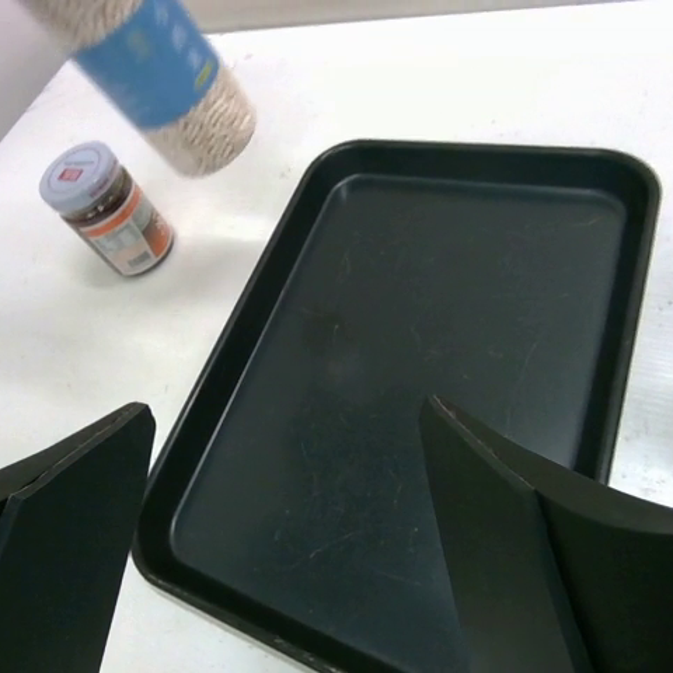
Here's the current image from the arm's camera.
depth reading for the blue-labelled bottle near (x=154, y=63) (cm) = 25.0
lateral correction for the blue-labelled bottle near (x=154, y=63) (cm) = 6.2 left
